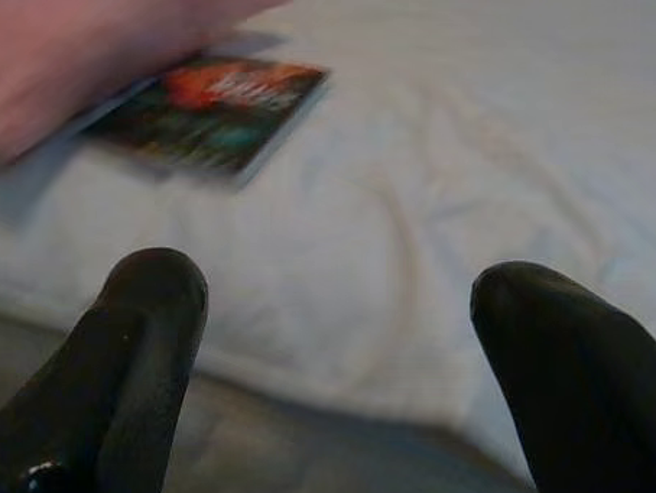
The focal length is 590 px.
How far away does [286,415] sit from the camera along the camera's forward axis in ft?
1.098

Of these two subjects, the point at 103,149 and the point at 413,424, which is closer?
the point at 413,424

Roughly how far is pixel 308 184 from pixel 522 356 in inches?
12.93

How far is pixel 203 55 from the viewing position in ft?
1.843

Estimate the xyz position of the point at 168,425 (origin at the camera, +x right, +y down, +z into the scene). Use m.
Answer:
(-0.022, 0.025, 0.081)

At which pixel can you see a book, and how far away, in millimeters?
[214,110], 467 millimeters

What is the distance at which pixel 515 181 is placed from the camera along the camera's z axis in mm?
430

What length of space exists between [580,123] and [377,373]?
1.069ft

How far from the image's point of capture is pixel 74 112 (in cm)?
43.1

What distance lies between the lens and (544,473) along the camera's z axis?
0.083 meters

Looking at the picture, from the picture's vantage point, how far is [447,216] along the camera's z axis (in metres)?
0.392

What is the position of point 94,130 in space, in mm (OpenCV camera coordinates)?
(-180, -89, 442)

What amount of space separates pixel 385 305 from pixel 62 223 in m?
0.215

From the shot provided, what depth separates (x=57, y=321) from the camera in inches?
13.84

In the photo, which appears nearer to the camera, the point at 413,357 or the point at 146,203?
the point at 413,357

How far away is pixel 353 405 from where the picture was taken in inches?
12.41

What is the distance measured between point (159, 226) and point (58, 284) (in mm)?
70

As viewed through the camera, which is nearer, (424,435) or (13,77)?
(424,435)
